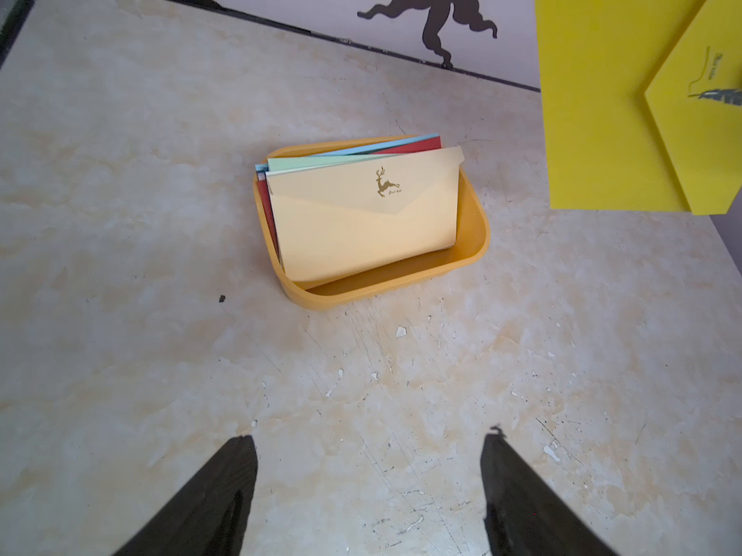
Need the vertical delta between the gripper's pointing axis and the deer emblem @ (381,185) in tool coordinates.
up by 1.6 cm

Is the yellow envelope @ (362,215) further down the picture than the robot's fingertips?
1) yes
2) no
2

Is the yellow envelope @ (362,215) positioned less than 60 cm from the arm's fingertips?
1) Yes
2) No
1

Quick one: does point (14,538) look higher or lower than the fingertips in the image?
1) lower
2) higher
1

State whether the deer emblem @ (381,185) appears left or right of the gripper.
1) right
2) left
1

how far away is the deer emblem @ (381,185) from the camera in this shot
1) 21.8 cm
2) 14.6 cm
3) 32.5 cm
3

